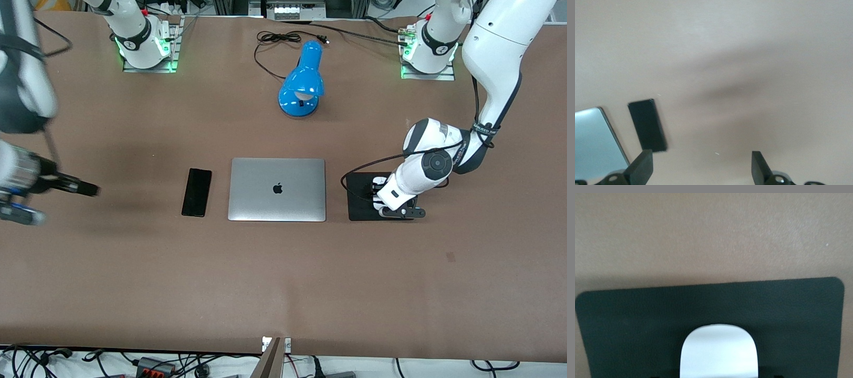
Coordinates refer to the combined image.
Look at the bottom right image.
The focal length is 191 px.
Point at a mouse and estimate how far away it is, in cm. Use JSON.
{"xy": [718, 377], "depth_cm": 14.6}
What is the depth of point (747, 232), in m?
0.135
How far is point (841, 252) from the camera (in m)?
0.144
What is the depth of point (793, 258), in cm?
14.2
